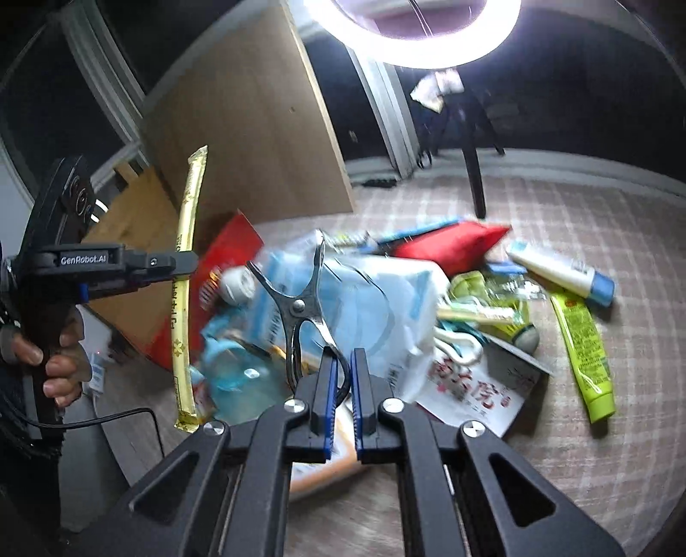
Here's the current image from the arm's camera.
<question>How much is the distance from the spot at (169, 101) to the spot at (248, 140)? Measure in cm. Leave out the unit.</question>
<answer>29.2</answer>
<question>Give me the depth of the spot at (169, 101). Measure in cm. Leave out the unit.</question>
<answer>41.4</answer>
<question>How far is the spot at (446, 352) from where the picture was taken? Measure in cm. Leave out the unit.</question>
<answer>18.2</answer>
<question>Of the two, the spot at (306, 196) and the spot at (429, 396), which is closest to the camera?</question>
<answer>spot at (429, 396)</answer>
